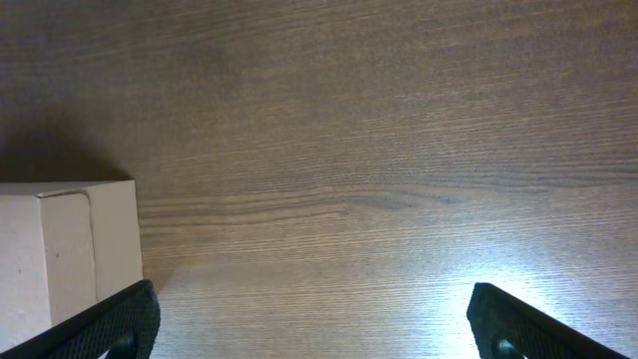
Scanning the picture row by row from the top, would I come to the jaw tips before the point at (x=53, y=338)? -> Yes
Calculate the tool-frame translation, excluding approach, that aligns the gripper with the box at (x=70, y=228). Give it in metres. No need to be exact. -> Left by 0.18 metres and down by 0.06 metres
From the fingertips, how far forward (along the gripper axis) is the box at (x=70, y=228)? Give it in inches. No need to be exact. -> 5 inches
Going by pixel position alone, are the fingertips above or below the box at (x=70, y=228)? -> Below
